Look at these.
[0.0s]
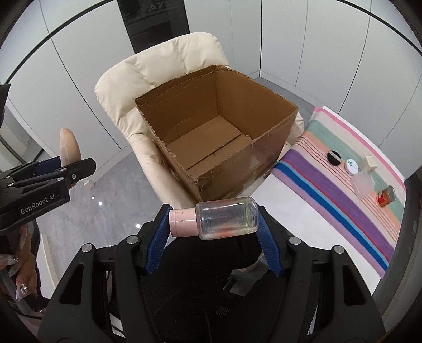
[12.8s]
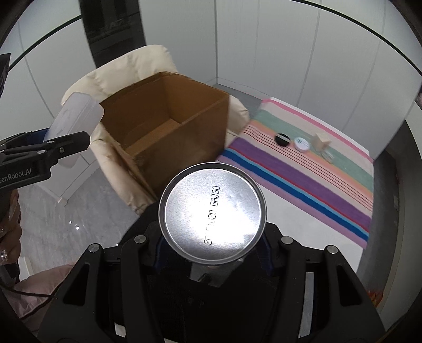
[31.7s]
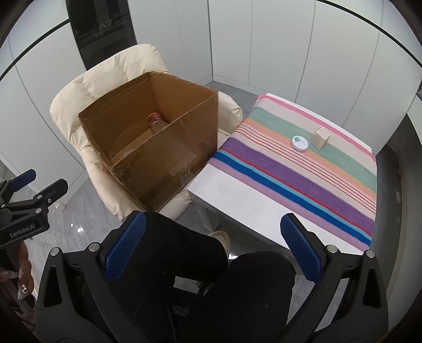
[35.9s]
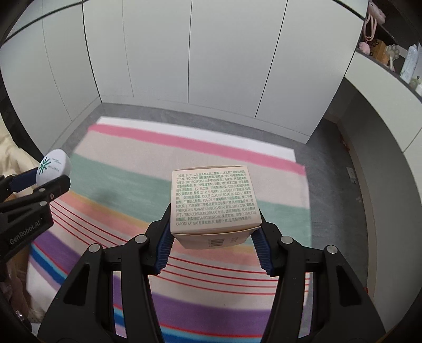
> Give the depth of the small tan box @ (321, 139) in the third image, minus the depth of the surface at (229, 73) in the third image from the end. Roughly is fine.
-1031 millimetres
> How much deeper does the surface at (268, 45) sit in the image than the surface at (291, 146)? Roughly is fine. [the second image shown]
490 millimetres
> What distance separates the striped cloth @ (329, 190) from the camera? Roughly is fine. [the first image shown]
368 millimetres
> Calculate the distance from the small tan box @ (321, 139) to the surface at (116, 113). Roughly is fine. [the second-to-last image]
658 millimetres
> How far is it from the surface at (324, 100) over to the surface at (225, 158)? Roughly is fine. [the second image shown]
1130 millimetres
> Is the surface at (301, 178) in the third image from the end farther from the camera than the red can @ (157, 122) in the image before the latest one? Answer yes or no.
no
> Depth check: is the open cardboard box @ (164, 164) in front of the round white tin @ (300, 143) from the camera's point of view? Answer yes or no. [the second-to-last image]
yes
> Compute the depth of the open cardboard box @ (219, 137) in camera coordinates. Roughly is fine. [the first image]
547 millimetres
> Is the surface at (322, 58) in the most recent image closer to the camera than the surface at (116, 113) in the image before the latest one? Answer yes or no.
no
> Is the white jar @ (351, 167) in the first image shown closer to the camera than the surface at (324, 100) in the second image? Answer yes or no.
yes
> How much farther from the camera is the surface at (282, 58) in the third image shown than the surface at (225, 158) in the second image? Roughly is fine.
496 millimetres
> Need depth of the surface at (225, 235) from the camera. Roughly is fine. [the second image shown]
73 millimetres
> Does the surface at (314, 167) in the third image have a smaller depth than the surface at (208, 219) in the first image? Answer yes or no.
no
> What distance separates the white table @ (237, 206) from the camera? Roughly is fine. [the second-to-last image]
369 millimetres
